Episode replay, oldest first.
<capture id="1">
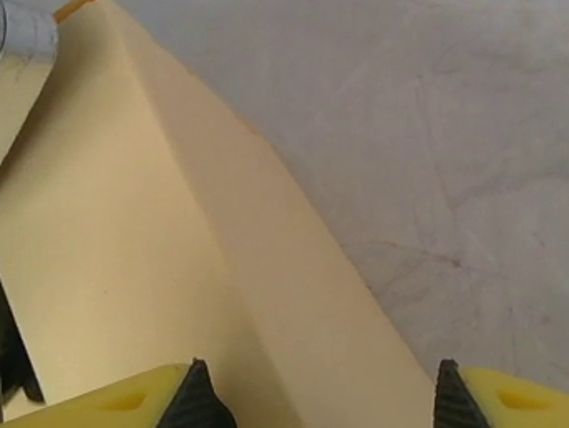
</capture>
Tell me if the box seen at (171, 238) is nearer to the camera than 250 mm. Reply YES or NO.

YES.

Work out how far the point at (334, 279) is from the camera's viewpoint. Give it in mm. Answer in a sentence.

The distance from the camera to the point at (334, 279) is 166 mm.

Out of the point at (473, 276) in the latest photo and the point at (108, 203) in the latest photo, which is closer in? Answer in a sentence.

Between the point at (473, 276) in the latest photo and the point at (108, 203) in the latest photo, the lens is nearest to the point at (108, 203) in the latest photo.

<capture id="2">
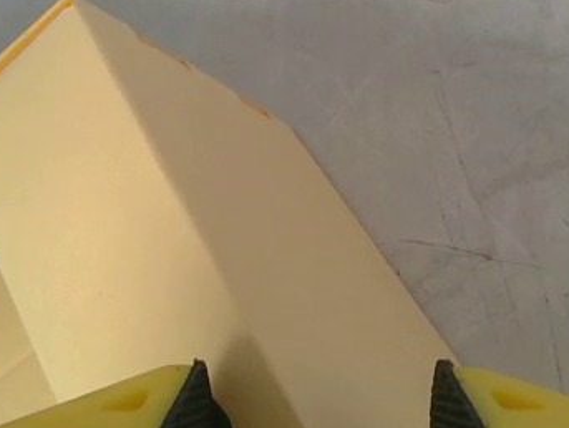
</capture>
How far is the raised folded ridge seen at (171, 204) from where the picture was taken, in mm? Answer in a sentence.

In this image, the depth of the raised folded ridge seen at (171, 204) is roughly 107 mm.

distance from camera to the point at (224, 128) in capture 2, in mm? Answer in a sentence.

The distance between the lens and the point at (224, 128) in capture 2 is 149 mm.

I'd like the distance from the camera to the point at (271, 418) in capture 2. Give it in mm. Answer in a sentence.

From the lens, the point at (271, 418) in capture 2 is about 97 mm away.

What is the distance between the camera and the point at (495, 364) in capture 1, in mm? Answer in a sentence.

From where the picture was taken, the point at (495, 364) in capture 1 is about 177 mm away.

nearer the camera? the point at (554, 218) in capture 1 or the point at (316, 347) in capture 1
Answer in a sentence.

Checking the point at (554, 218) in capture 1 against the point at (316, 347) in capture 1, the one with less depth is the point at (316, 347) in capture 1.

